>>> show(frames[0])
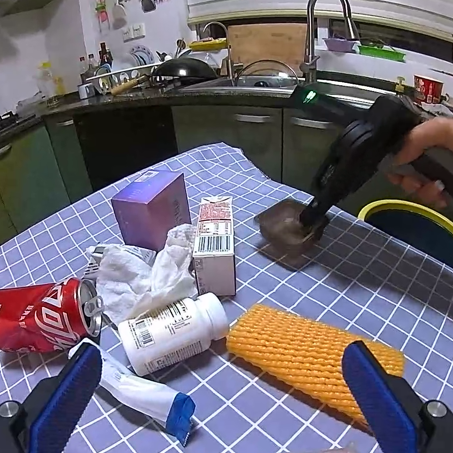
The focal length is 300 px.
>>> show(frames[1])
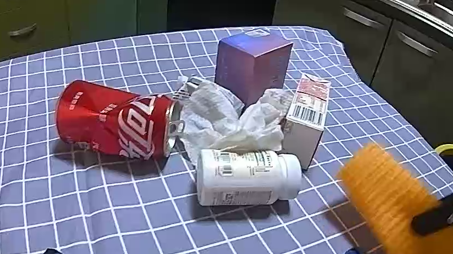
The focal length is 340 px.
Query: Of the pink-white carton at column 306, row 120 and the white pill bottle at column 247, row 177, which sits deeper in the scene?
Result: the pink-white carton
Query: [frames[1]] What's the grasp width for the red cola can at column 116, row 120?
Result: 6.4 cm
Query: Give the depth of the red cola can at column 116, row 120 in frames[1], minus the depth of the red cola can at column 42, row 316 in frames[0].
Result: 6.5 cm
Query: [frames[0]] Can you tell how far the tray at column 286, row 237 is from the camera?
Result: 32.1 cm
